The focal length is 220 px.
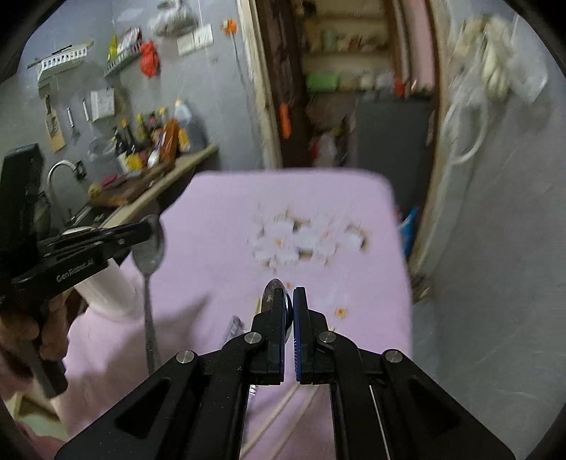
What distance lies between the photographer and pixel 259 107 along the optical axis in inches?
28.23

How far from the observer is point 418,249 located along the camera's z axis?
95.4 cm

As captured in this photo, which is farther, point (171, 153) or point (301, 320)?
point (171, 153)

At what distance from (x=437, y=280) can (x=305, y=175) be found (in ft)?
2.98

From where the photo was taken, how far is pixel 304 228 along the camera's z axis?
34.7cm

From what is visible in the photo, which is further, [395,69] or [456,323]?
[395,69]

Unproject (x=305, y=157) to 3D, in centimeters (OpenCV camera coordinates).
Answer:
(16.5, -62.7, 159.5)

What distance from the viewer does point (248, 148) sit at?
844 mm

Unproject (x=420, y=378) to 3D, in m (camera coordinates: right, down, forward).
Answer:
(0.044, 0.046, 0.049)

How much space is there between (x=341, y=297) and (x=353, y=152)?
1152 mm

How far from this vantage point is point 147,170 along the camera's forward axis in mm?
680

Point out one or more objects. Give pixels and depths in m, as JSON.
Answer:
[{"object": "spoon", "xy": [149, 248], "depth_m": 0.189}]

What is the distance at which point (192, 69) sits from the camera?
0.63 m

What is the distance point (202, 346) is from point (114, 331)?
6.14 inches

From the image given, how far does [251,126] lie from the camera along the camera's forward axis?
77.8 cm

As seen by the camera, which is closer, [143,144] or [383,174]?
[143,144]

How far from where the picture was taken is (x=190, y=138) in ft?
2.52

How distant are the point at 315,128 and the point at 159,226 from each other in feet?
6.08
